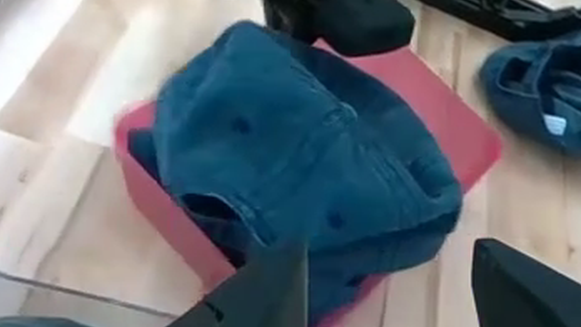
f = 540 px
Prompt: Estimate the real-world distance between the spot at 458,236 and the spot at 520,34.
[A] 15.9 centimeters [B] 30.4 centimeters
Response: B

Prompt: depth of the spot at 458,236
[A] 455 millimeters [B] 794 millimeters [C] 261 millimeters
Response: A

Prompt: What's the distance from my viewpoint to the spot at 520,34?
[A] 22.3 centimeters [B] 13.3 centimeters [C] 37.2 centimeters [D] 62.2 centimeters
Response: D

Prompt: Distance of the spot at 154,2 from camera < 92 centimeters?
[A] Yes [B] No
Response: A

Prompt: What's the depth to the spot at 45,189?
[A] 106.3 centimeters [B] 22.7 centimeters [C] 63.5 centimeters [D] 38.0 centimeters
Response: D

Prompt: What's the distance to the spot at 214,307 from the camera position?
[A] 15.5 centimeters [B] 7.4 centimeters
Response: B

